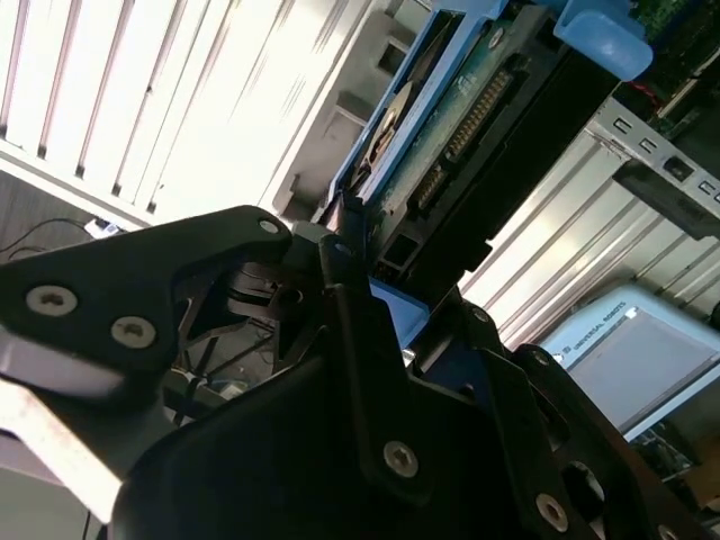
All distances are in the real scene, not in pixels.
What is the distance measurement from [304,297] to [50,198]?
1642 millimetres

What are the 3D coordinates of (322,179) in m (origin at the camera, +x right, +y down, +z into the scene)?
(-0.037, -0.091, 0.461)

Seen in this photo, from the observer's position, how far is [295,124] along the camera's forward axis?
1.448 feet

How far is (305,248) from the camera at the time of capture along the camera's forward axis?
4.63 inches

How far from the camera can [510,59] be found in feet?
0.34

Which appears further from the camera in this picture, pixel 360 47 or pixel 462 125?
pixel 360 47

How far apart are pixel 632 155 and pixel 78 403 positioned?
34.4 centimetres

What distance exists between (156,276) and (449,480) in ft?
0.20

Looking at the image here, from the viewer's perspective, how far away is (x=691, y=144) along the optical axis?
1.313ft

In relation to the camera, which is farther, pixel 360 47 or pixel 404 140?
pixel 360 47

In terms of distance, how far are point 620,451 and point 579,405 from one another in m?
0.01

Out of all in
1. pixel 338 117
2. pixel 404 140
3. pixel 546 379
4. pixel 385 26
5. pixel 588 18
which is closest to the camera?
pixel 588 18

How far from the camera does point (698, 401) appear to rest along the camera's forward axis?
1789 mm

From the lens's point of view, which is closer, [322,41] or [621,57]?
[621,57]

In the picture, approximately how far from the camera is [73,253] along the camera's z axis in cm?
7.5

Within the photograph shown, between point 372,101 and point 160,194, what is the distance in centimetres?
25.3

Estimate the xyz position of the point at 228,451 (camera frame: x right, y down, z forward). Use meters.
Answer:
(-0.018, 0.025, 0.061)

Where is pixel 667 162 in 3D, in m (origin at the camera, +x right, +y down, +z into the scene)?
(0.191, -0.065, 0.272)

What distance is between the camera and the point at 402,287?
12.9 centimetres

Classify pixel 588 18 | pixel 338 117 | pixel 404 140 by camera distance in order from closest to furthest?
pixel 588 18 < pixel 404 140 < pixel 338 117

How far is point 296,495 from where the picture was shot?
6.0cm

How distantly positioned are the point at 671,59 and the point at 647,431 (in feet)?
6.05

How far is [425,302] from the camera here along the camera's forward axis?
5.13 inches
